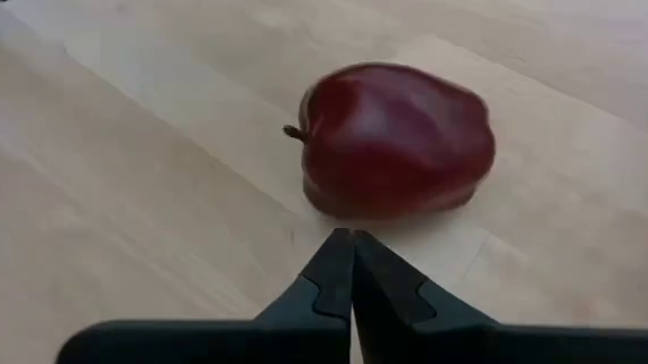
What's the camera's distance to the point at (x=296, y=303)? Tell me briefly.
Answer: About 63 mm from the camera.
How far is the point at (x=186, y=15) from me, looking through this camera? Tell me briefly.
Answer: It's about 274 mm away.
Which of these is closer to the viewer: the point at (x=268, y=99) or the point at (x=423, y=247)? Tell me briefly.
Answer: The point at (x=423, y=247), by the look of it.
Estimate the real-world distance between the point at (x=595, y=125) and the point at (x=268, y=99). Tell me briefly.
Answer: They're about 185 mm apart.
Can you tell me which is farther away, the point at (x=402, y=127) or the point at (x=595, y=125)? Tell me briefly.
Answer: It's the point at (x=595, y=125).
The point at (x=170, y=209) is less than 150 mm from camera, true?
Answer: no
